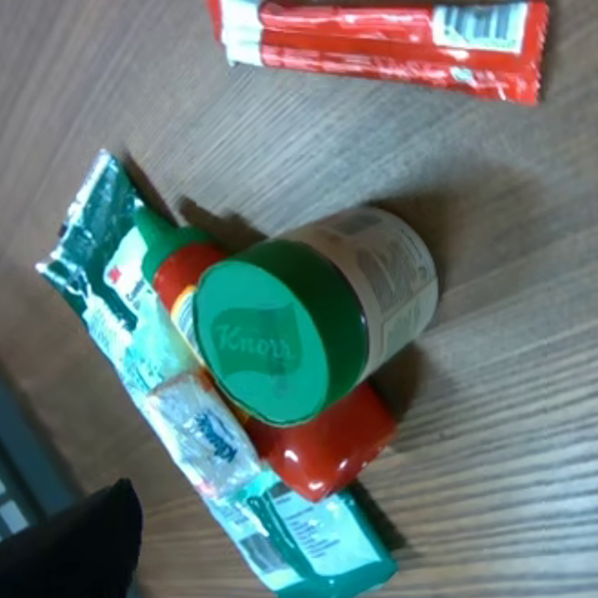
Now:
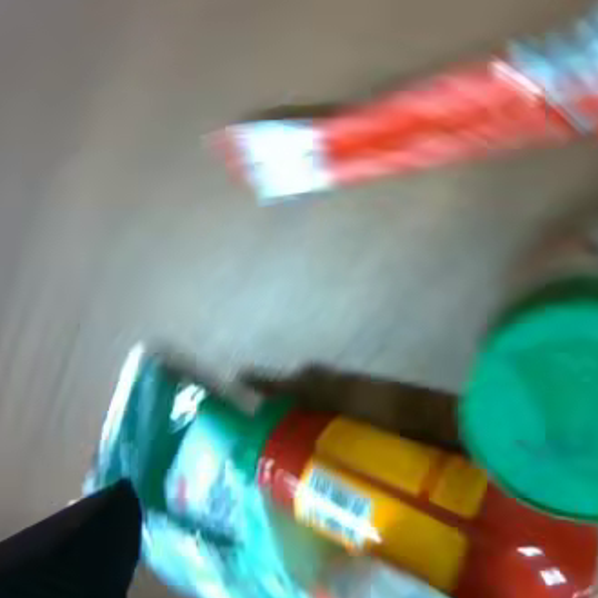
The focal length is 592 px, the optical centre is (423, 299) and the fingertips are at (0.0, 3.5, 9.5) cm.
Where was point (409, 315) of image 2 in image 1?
[310, 199]
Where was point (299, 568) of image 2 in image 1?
[166, 364]
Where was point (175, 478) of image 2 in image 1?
[111, 269]
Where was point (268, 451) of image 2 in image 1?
[164, 267]
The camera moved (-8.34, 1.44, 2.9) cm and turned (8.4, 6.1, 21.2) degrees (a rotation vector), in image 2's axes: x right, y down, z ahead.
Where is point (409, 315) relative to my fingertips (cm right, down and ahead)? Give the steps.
In image 1: (310, 199)
Lens distortion: small
Corrected for the turn = (310, 199) rotated by (-8.4, -6.1, -21.2) degrees = (232, 343)
Disparity in x = 232 - 409 = -177 px
Pixels from centre = 232 - 423 = -191 px
Depth = (focal length · move right - pixels from centre · move ahead) / disparity = (592 · (-8.34) - (-191) · 2.9) / (-177) = (-4937.28 - (-553.9)) / (-177) = -4383.38 / (-177) = 24.8 cm
Right of the camera = (x - centre x) · depth / focal length = (409 - 423) · 24.8 / 592 = -0.6 cm
Down from the camera = (y - centre y) · depth / focal length = (315 - 299) · 24.8 / 592 = 0.7 cm
From the fingertips = (right, down, depth) - fingertips = (-0.6, 0.7, 24.8) - (0.0, 3.5, 9.5) = (-0.6, -2.8, 15.3) cm
Would the fingertips close on that exact spot? no
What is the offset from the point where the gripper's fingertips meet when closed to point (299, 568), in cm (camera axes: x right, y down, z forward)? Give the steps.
In image 1: (166, 364)
Lens distortion: small
Corrected for the turn = (166, 364) rotated by (-8.4, -6.1, -21.2) degrees = (139, 568)
Disparity in x = 139 - 299 = -160 px
Pixels from centre = 139 - 423 = -284 px
Depth = (focal length · move right - pixels from centre · move ahead) / disparity = (592 · (-8.34) - (-284) · 2.9) / (-160) = (-4937.28 - (-823.6)) / (-160) = -4113.68 / (-160) = 25.7 cm
Right of the camera = (x - centre x) · depth / focal length = (299 - 423) · 25.7 / 592 = -5.4 cm
Down from the camera = (y - centre y) · depth / focal length = (568 - 299) · 25.7 / 592 = 11.7 cm
From the fingertips = (right, down, depth) - fingertips = (-5.4, 11.7, 25.7) - (0.0, 3.5, 9.5) = (-5.4, 8.2, 16.2) cm
Would the fingertips close on that exact spot? no
